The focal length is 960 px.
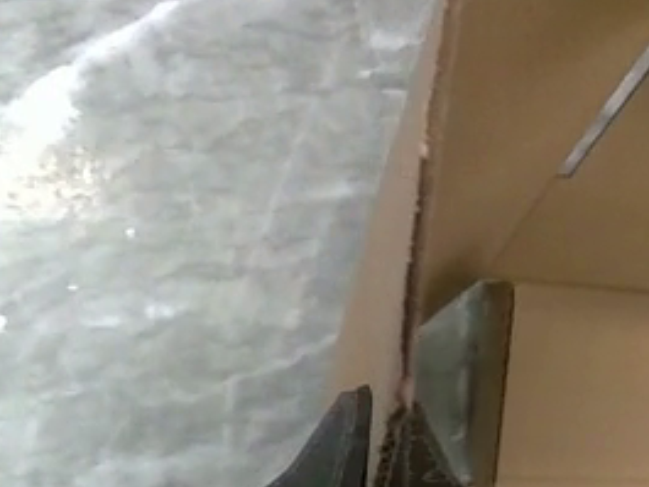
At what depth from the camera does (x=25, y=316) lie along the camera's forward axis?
0.254 metres

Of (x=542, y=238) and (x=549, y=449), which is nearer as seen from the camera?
(x=542, y=238)

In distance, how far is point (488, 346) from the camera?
0.900ft

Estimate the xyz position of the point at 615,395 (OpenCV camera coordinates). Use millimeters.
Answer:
(87, 45, 277)

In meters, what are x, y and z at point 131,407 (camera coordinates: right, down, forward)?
(-0.051, 0.044, 0.257)

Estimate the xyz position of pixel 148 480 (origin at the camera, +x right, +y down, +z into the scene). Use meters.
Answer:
(-0.046, 0.063, 0.257)

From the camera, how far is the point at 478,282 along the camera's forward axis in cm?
27.5

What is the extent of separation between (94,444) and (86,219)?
0.059 meters

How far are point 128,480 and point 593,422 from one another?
0.436 ft

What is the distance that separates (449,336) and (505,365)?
1.8 cm

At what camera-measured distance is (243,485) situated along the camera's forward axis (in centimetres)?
26.1

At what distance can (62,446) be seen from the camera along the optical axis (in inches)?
9.98

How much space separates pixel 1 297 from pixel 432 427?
4.75 inches

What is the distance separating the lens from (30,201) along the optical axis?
0.839 feet

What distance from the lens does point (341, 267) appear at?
0.270 meters

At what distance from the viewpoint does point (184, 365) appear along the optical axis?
260 mm

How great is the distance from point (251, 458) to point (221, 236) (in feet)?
0.200

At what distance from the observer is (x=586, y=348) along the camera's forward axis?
27.6 cm

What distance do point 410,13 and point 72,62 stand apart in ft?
0.306

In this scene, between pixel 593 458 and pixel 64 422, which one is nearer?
pixel 64 422
